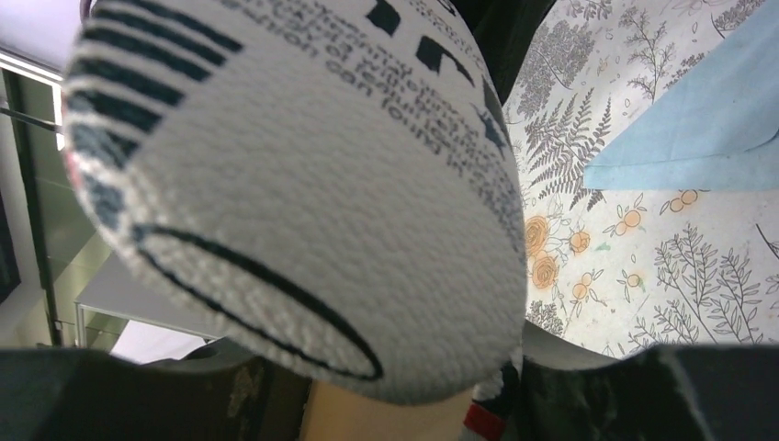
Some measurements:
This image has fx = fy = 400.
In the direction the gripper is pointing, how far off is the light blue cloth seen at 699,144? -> 10.5 centimetres
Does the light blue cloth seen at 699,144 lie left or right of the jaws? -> Right
